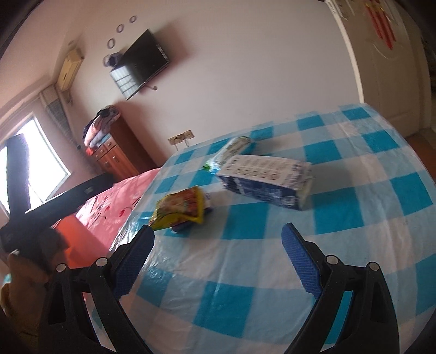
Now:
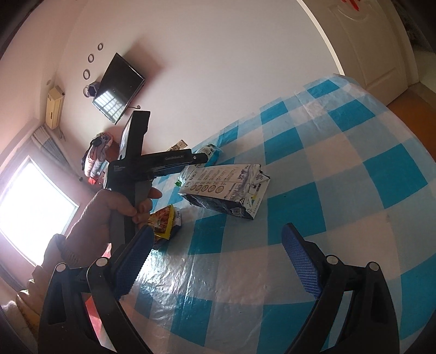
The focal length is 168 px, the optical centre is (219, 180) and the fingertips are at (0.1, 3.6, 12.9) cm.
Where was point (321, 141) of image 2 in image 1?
[356, 156]
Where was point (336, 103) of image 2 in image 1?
[368, 129]
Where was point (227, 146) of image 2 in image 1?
[262, 142]
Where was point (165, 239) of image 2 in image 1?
[192, 221]
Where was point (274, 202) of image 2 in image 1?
[319, 198]
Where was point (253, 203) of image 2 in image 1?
[302, 196]
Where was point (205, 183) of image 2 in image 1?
[253, 169]
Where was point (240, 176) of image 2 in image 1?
[294, 169]
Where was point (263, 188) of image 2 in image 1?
[309, 185]
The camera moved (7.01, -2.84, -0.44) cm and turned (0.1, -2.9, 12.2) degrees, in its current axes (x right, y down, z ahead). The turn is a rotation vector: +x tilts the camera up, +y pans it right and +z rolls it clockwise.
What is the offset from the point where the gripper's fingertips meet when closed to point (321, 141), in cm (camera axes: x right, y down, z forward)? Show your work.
Same point in image 1: (356, 156)
Lens distortion: too large to triangulate
Estimated depth ≈ 17.5 cm
Right of the camera ≈ 12.5 cm
Down from the camera ≈ -4.8 cm
Offset = (right, down, depth) - fingertips = (12.5, -4.8, 17.5) - (0.1, 3.6, 12.9) = (12.4, -8.4, 4.6) cm
Would the fingertips close on that exact spot? no
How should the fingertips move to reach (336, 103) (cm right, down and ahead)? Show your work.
Same point in image 1: (368, 129)
Lens distortion: too large to triangulate
Estimated depth ≈ 19.0 cm
Right of the camera ≈ 17.8 cm
Down from the camera ≈ -11.7 cm
Offset = (right, down, depth) - fingertips = (17.8, -11.7, 19.0) - (0.1, 3.6, 12.9) = (17.7, -15.3, 6.1) cm
Would the fingertips close on that exact spot? no
